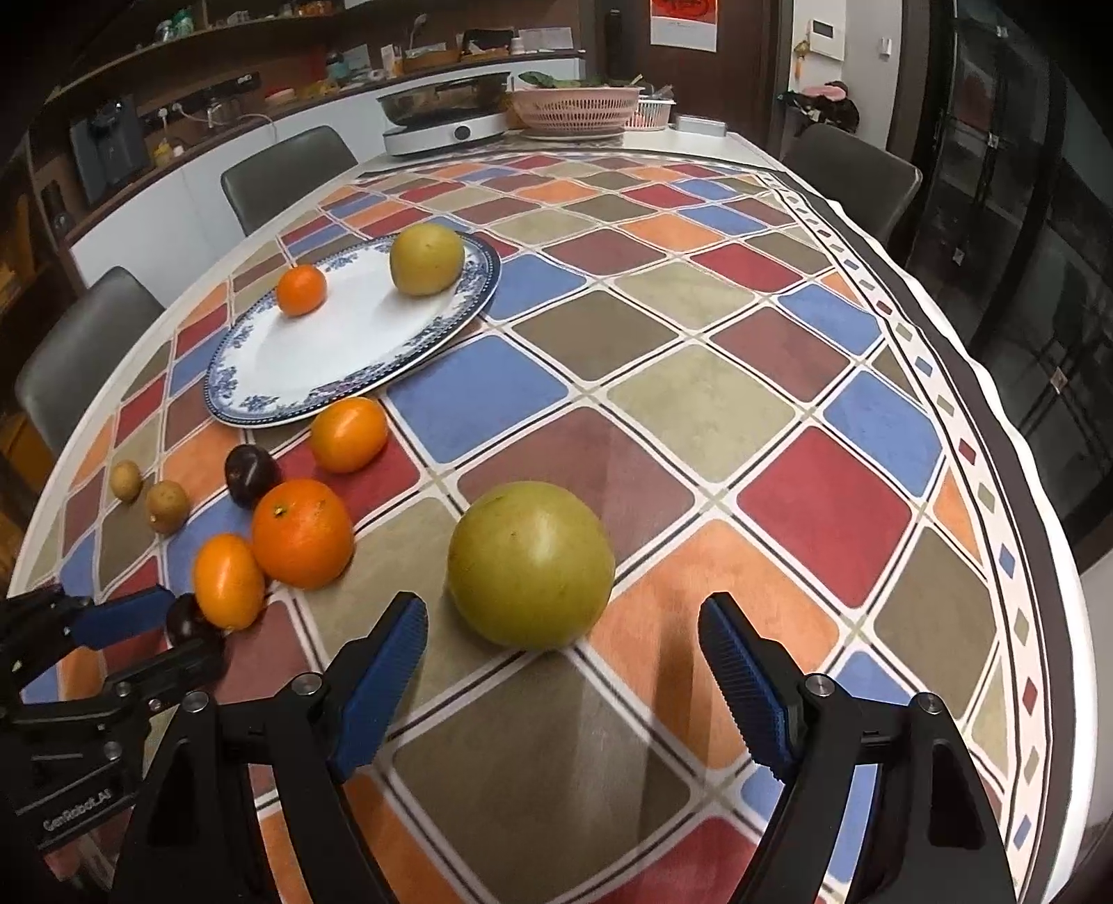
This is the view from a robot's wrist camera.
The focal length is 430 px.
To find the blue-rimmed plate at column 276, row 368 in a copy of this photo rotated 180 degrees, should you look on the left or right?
Right.

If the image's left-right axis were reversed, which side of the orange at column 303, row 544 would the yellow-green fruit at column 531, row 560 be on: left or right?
Left.

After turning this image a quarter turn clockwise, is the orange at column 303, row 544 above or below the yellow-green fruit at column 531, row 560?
Above.

